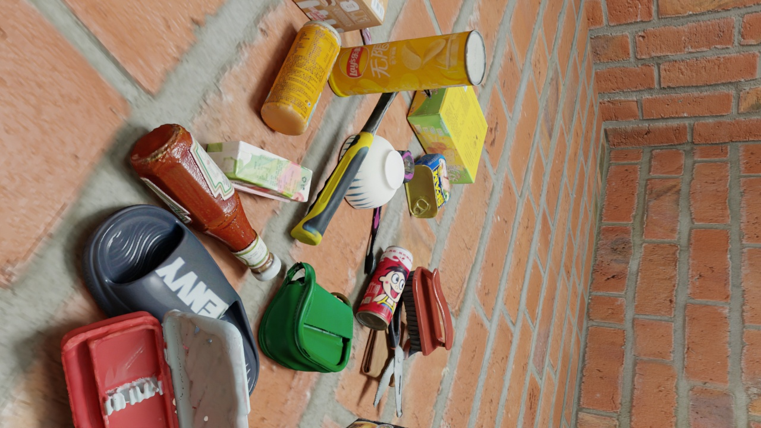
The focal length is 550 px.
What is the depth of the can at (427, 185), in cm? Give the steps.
Opposite edges: (426, 154), (426, 218)
True size across the view ≈ 11.9 cm
Apparent size = 218 - 154 = 64 px
Distance from the camera = focal length · true size / apparent size = 550 · 11.9 / 64 = 102.3 cm
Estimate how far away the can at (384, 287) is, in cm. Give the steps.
Opposite edges: (403, 248), (368, 327)
True size across the view ≈ 13.9 cm
Apparent size = √((403 - 368)² + (327 - 248)²) = 86 px
Distance from the camera = focal length · true size / apparent size = 550 · 13.9 / 86 = 88.9 cm
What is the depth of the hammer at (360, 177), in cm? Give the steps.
Opposite edges: (395, 96), (292, 229)
True size across the view ≈ 23.5 cm
Apparent size = √((395 - 292)² + (229 - 96)²) = 168 px
Distance from the camera = focal length · true size / apparent size = 550 · 23.5 / 168 = 76.9 cm
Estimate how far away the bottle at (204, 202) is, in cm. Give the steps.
Opposite edges: (144, 135), (278, 273)
True size across the view ≈ 19.8 cm
Apparent size = √((278 - 144)² + (273 - 135)²) = 192 px
Distance from the camera = focal length · true size / apparent size = 550 · 19.8 / 192 = 56.7 cm
